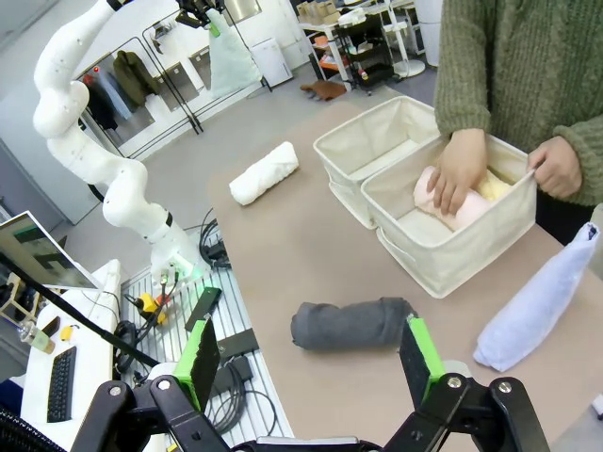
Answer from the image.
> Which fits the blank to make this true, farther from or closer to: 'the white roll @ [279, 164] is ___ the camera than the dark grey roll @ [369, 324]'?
farther from
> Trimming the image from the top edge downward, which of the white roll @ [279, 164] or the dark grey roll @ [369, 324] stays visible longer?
the dark grey roll
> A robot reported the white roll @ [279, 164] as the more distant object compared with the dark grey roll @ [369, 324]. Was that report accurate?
yes
